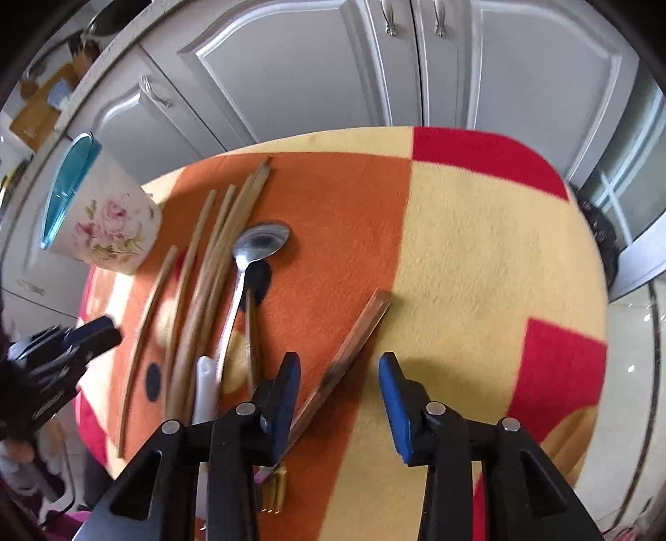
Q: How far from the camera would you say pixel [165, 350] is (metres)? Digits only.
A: 0.173
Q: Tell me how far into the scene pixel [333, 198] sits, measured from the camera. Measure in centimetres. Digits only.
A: 16.9
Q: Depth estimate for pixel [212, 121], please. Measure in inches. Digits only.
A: 16.1
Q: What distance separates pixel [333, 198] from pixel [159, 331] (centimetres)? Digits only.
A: 17.8
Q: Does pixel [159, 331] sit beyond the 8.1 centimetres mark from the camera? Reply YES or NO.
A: YES
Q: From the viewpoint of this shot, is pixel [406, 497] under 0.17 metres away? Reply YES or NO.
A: YES
